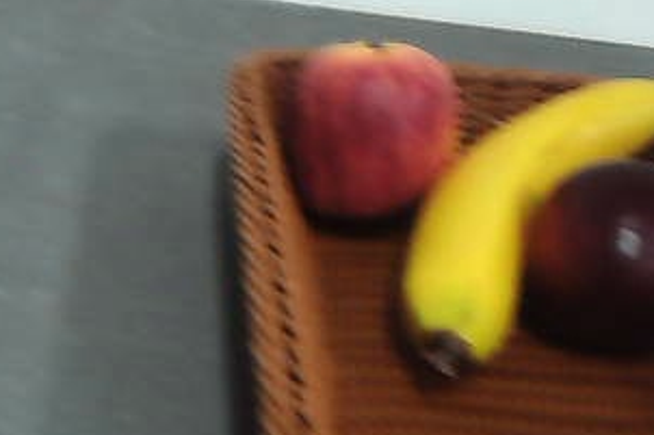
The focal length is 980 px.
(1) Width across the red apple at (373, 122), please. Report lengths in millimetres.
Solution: Maybe 68 mm.
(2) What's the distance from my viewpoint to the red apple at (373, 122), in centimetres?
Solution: 37.5 cm from the camera.
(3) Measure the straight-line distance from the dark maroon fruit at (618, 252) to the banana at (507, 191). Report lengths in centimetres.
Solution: Looks like 5.1 cm.
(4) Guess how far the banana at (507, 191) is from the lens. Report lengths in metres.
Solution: Close to 0.367 m.
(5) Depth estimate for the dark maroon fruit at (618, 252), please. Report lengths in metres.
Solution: It's 0.329 m away.
